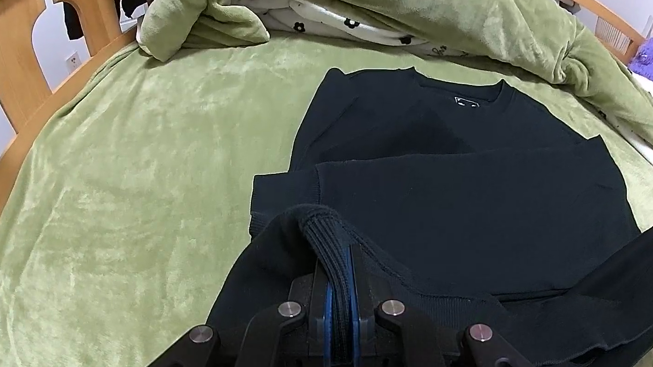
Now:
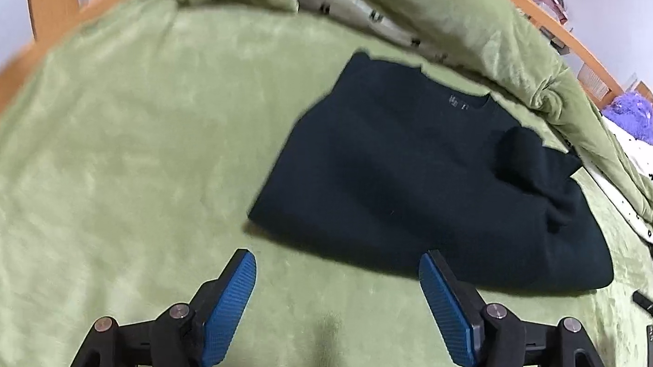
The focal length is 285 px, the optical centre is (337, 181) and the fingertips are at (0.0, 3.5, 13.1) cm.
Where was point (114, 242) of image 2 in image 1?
[93, 338]
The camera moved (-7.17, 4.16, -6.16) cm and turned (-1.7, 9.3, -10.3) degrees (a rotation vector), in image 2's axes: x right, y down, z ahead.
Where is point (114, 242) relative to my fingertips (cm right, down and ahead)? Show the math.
In image 1: (93, 338)
Lens distortion: too large to triangulate
Depth by eye ≈ 17.6 cm
Right of the camera ≈ -18.2 cm
Down from the camera ≈ 5.0 cm
From the fingertips = (right, down, depth) - fingertips = (-18.2, 5.0, 17.6) - (0.0, 3.5, 13.1) = (-18.2, 1.5, 4.5) cm
If I closed now, would that point be between the fingertips? no
